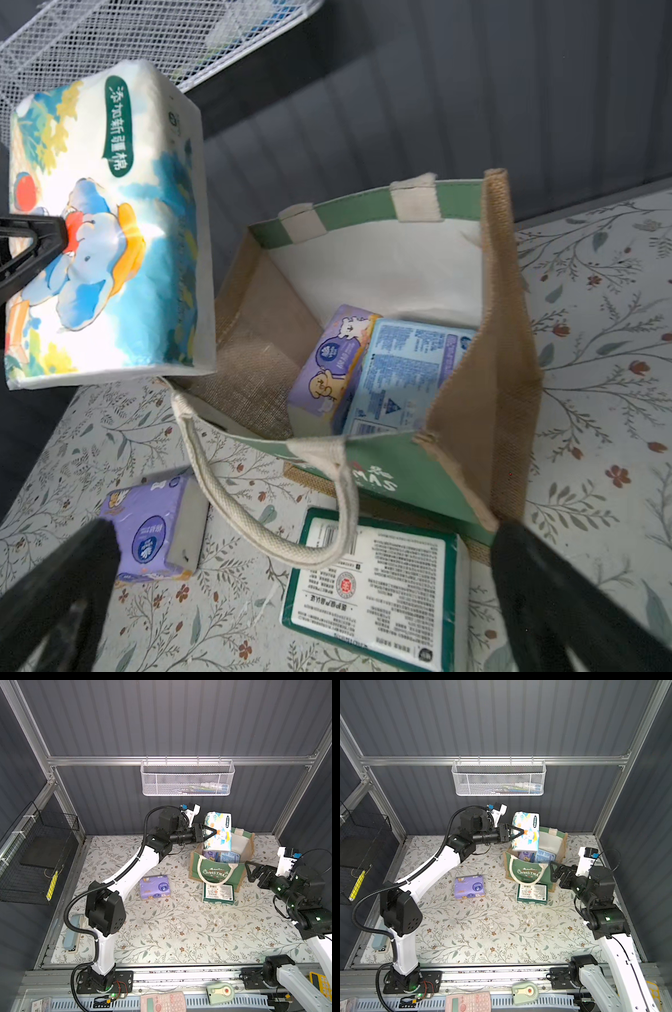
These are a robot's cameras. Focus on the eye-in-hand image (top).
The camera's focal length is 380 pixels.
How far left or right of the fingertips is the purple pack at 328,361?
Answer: Right: 18 mm
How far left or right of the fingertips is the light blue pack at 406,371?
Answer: Right: 81 mm
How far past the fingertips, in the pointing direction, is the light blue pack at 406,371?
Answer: 216 mm
